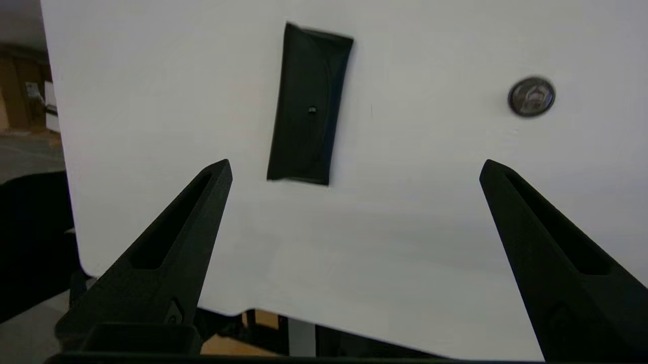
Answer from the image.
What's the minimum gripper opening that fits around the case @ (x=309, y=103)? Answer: 6.7 cm
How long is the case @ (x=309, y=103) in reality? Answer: 16.6 cm
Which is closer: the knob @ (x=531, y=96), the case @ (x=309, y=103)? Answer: The knob
